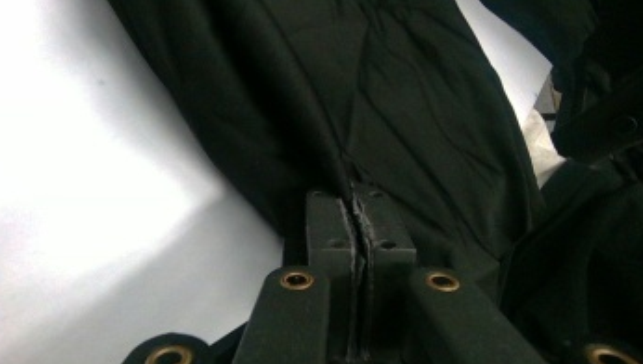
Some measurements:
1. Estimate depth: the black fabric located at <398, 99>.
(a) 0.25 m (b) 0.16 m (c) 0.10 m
(b)
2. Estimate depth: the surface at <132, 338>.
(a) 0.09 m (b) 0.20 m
(a)
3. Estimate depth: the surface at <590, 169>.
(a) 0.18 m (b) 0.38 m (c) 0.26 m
(b)
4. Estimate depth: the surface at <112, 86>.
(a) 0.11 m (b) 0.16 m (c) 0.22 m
(a)
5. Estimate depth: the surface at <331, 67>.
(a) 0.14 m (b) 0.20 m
(a)
